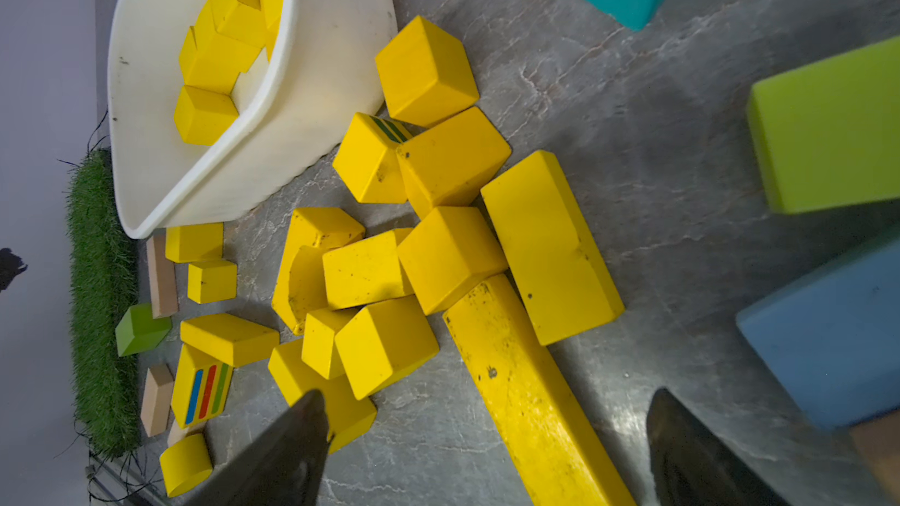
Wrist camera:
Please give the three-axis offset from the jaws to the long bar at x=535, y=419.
right by 1.9 centimeters / down by 3.6 centimeters / forward by 2.5 centimeters
